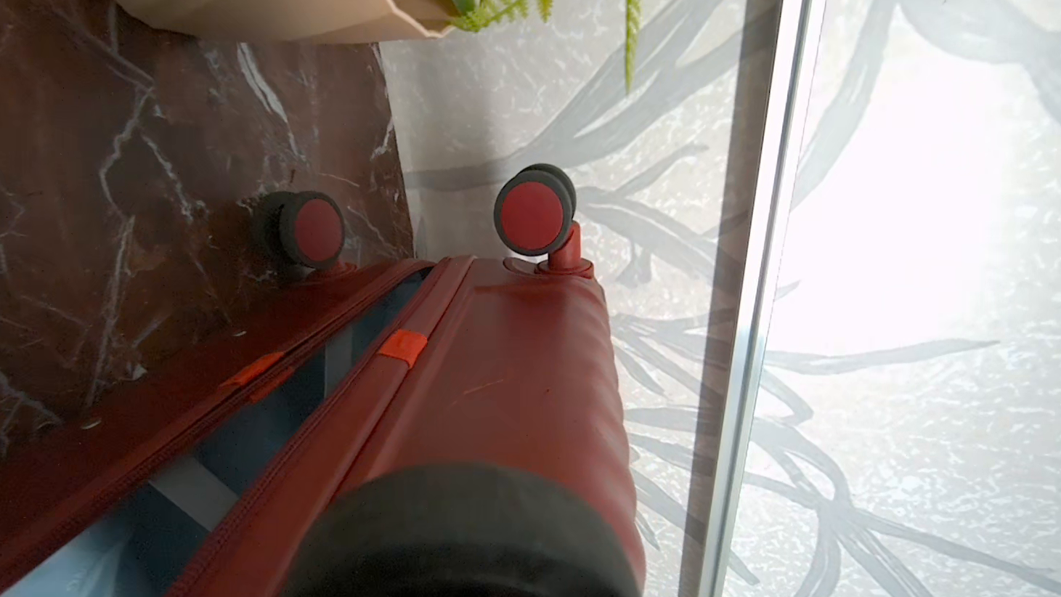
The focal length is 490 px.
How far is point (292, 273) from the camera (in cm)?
42.4
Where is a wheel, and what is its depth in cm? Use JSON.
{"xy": [301, 219], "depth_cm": 38.5}
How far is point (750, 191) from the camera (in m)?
0.47
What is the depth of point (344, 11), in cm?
23.2
